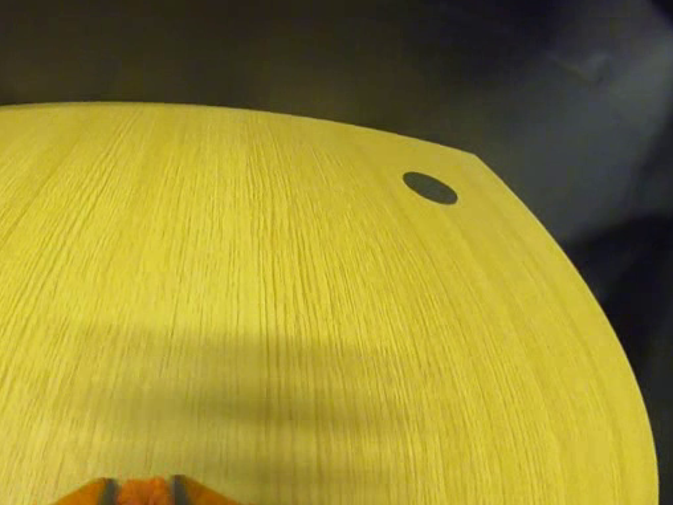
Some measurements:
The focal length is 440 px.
Q: Of the two, the wooden table at pixel 195,279 and the point at 325,403, which is closest to the camera?
A: It looks like the point at 325,403 is nearer.
Q: Report the depth value at the point at 117,391. [inches]
A: Looks like 6.4in.
Q: Is it the case that the point at 62,39 is closer to the camera than the point at 315,487? Yes or no?
A: no
Q: how far is the wooden table at pixel 195,279 from the point at 315,487 in real life
[inches]
A: 5.8in
Q: please estimate depth for the point at 48,471
[inches]
A: 4.7in or so.
Q: Quick one: depth of the point at 378,198 in inches?
A: The camera is 15.3in from the point at 378,198.
Q: How far back from the lens is the point at 45,467 in inches?
A: It's about 4.8in away.
